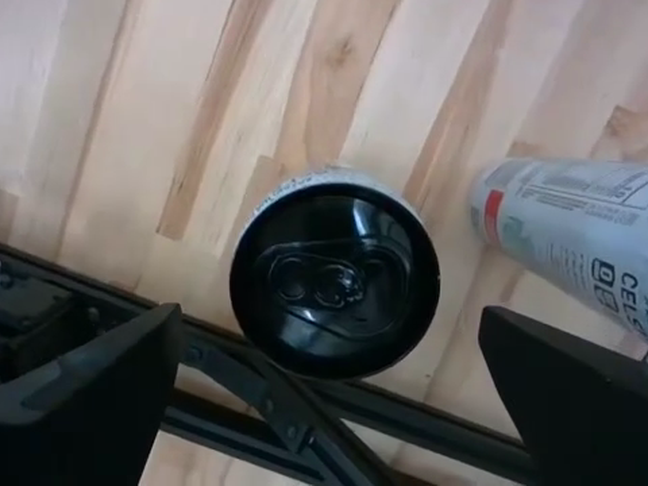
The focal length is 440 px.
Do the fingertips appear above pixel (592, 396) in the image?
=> Yep.
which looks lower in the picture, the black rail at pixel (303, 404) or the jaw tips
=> The black rail at pixel (303, 404) is lower in the picture.
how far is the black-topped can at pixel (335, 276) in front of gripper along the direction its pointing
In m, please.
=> 0.007 m along the approach axis.
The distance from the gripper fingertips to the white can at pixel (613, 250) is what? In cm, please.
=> Estimated at 9.3 cm.
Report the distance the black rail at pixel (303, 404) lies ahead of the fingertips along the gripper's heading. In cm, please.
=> Around 10.0 cm forward.
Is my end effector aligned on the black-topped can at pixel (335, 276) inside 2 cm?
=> Yep
